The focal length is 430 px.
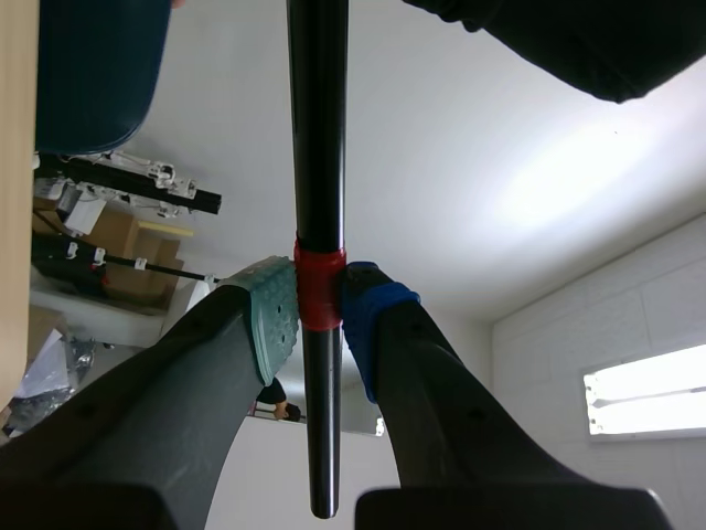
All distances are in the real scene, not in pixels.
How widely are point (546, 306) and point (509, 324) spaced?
36.0 cm

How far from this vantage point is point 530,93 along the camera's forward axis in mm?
1385

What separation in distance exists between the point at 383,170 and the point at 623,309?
52.75 inches

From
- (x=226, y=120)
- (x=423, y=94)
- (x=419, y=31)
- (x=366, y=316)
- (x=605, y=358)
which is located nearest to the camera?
(x=366, y=316)

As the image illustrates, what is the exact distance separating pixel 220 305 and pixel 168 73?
1654mm

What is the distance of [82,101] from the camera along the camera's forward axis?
0.443 metres

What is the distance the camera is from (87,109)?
0.449 metres

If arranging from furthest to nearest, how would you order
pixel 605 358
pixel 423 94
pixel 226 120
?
pixel 605 358 → pixel 226 120 → pixel 423 94

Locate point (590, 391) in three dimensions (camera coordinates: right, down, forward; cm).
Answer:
(114.2, 63.8, 211.6)

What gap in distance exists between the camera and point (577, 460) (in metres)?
2.092

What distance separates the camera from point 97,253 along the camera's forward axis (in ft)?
5.388

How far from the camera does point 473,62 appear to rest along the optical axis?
1315mm

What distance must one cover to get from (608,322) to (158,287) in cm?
231.6

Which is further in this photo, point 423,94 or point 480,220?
point 480,220

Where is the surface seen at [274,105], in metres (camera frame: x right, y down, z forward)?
(-0.308, -0.564, 1.545)

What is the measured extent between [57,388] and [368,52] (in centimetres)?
187.2

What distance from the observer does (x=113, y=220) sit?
6.851ft

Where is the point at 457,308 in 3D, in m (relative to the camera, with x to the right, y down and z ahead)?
(0.637, 0.302, 2.833)

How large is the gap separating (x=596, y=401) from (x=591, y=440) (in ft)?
0.600

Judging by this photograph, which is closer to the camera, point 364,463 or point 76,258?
point 76,258

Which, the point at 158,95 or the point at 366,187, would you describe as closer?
the point at 158,95

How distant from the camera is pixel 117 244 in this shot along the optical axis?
2065 mm

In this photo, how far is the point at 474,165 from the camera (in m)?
1.688
